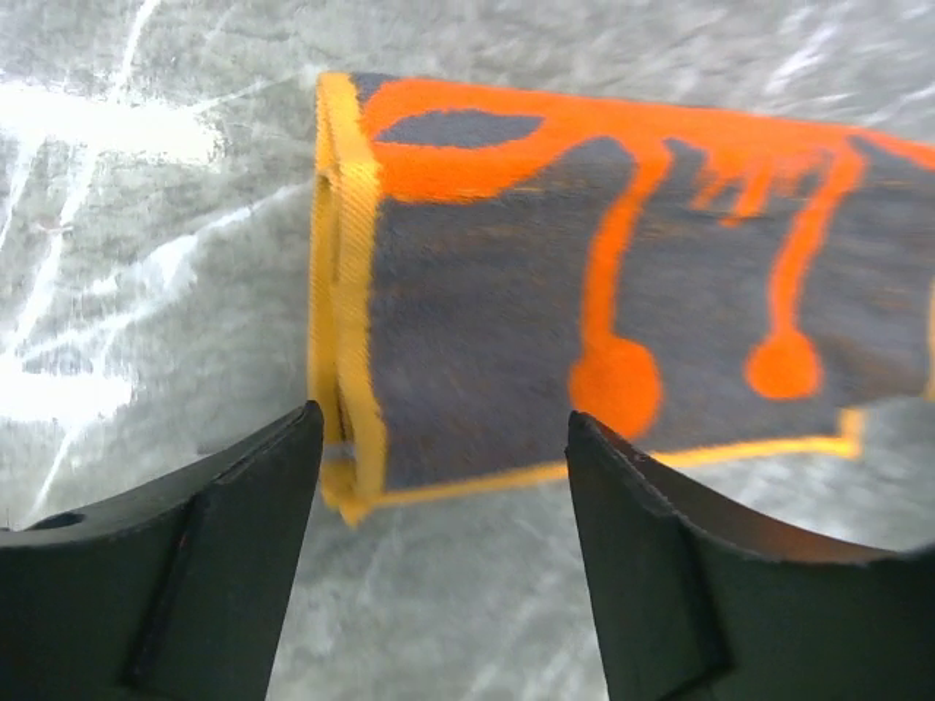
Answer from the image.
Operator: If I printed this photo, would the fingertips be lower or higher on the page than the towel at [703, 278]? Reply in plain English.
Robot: The fingertips are lower in the photo.
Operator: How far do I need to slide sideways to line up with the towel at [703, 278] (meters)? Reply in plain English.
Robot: Measured sideways from the fingers, the position of the towel at [703, 278] is 0.092 meters right.
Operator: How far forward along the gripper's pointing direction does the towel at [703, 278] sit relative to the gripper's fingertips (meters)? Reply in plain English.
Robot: The forward offset of the towel at [703, 278] from the gripper's fingertips along the tool axis is 0.073 meters.
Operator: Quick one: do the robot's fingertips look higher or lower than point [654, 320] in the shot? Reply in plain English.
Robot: The robot's fingertips are lower in the shot.
